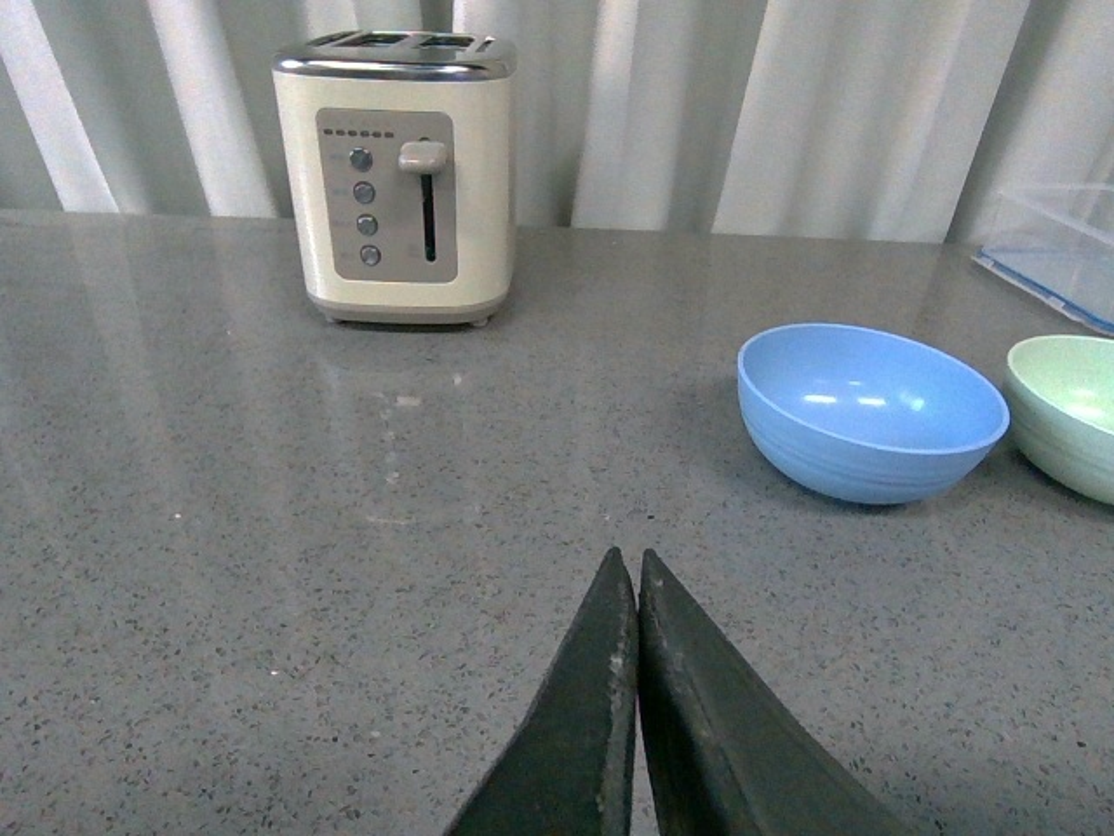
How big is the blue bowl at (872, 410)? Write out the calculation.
True size: about 11.5 cm
Edge pixels: (739, 385), (992, 448)
Apparent size = sqrt((992 - 739)^2 + (448 - 385)^2) = 261 px
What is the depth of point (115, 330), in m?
0.50
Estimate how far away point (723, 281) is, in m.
0.64
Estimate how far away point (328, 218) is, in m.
0.45
